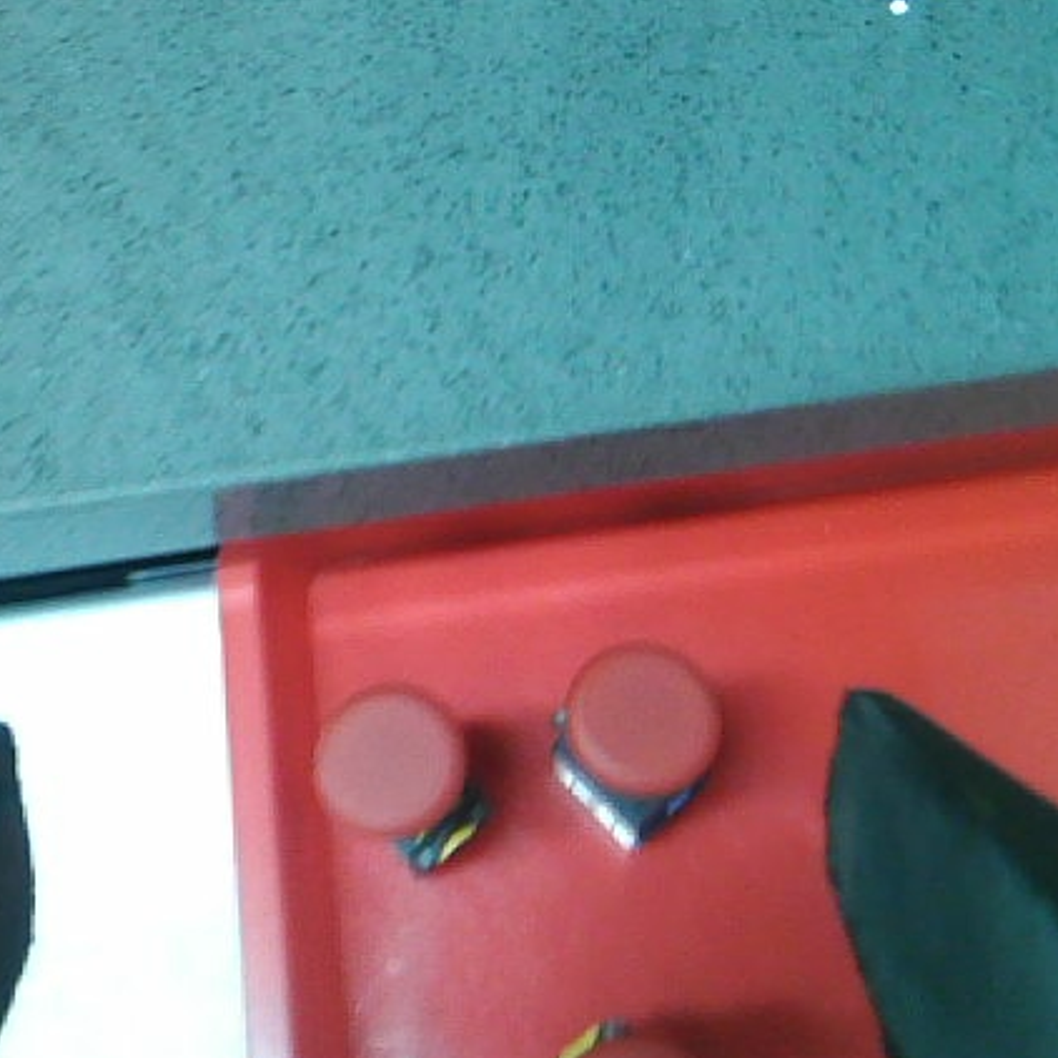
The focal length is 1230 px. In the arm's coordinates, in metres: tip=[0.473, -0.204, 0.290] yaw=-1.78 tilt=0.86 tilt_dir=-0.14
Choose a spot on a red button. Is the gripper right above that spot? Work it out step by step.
Red button: at (392, 755)
Where the gripper would land: (522, 1029)
Error right in the image ≈ -0.026 m
Error up in the image ≈ 0.055 m
Image right, in the arm's axes = (cos(yaw), sin(yaw)) = (cos(-1.78), sin(-1.78)) = (-0.208, -0.978)
Image up, in the arm's axes = (-sin(yaw), cos(yaw)) = (0.978, -0.208)
Move = error right × image right + error up × image up = -0.026 × (-0.208, -0.978) + 0.055 × (0.978, -0.208) = (0.059, 0.014) m
New position = tip + move = (0.473, -0.204) + (0.059, 0.014) = (0.532, -0.190) m
Distance to move = √(0.059² + 0.014²) = 0.061 m
Lined up (within 0.02 m)? 0.061 ≥ 0.02, so no
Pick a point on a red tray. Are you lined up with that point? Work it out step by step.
Red tray: at (1029, 582)
Where the gripper would land: (522, 1029)
Error right in the image ≈ 0.163 m
Error up in the image ≈ 0.123 m
Image right, in the arm's axes = (cos(yaw), sin(yaw)) = (cos(-1.78), sin(-1.78)) = (-0.208, -0.978)
Image up, in the arm's axes = (-sin(yaw), cos(yaw)) = (0.978, -0.208)
Move = error right × image right + error up × image up = 0.163 × (-0.208, -0.978) + 0.123 × (0.978, -0.208) = (0.086, -0.185) m
New position = tip + move = (0.473, -0.204) + (0.086, -0.185) = (0.559, -0.389) m
Distance to move = √(0.086² + (-0.185)²) = 0.204 m
Lined up (within 0.02 m)? 0.204 ≥ 0.02, so no
